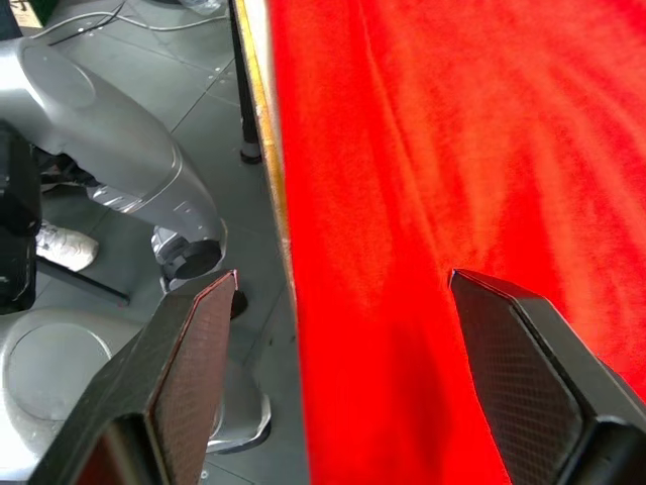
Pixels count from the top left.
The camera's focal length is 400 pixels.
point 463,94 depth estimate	0.184 meters
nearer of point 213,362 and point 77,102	point 213,362
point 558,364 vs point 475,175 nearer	point 558,364
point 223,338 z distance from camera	0.094 meters
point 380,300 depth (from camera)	0.134 meters
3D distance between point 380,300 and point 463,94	0.111 meters
